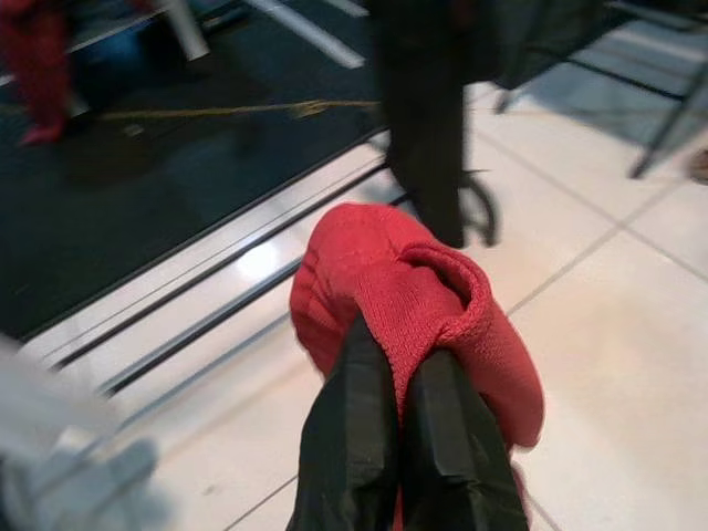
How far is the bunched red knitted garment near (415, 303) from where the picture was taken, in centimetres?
7.9 cm
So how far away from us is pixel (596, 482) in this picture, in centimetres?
73.5 cm
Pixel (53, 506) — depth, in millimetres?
834 mm
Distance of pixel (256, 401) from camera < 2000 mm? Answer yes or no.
yes
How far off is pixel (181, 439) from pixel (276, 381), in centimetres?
20.4 cm
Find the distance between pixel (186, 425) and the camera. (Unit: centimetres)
86.8 cm
